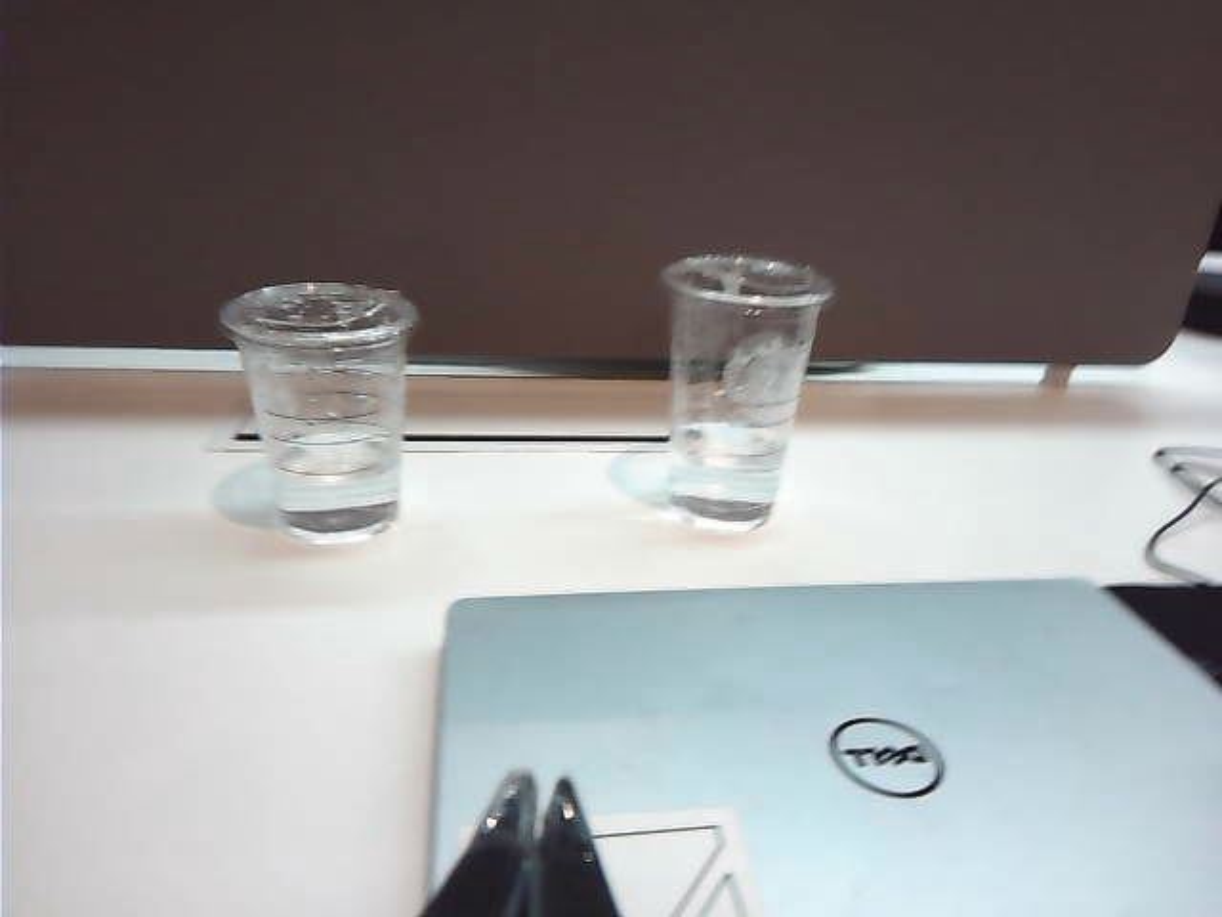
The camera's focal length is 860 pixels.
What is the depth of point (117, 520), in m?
0.485
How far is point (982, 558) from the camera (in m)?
0.503
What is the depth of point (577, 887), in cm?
8.0
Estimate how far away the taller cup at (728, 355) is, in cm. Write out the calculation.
Actual size ≈ 15.9 cm
Edge pixels: (686, 519), (754, 257)
Apparent size = √((754 − 686)² + (519 − 257)²) = 271 px
Depth = focal length × actual size / apparent size = 860 × 15.9 / 271 = 50.5 cm
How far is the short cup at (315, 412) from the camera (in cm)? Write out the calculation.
Actual size ≈ 14.0 cm
Edge pixels: (313, 541), (319, 283)
Apparent size = √((319 − 313)² + (541 − 283)²) = 258 px
Depth = focal length × actual size / apparent size = 860 × 14.0 / 258 = 46.7 cm
